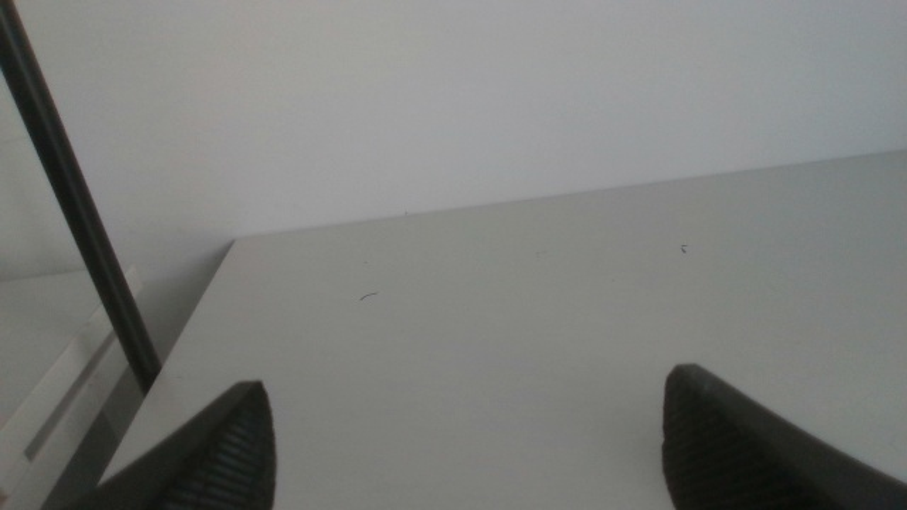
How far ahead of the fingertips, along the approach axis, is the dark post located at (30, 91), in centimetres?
28.7 cm
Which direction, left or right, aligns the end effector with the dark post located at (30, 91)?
left
